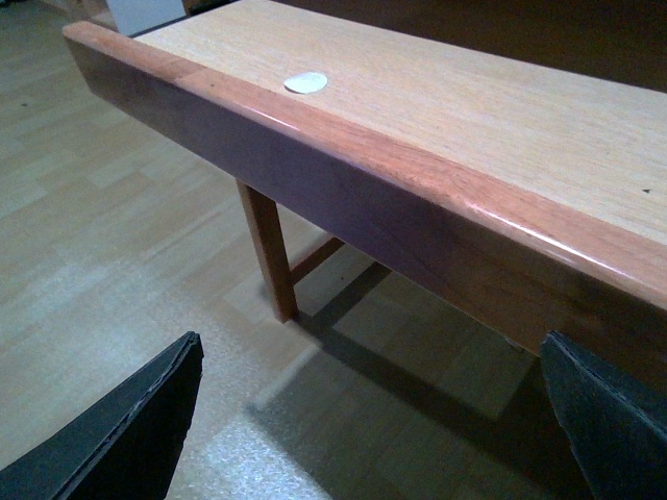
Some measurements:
Tell which is farther away: the point at (203,302) or the point at (410,31). -> point at (203,302)
Taking depth into account, what's the distance between the point at (105,61) and the point at (410,31) in cm? -> 19.6
Relative to the point at (433,65), how far back does the point at (60,242) sit in cm? -> 94.4
From the camera, how far is the point at (105,61) in cm? -> 24.9
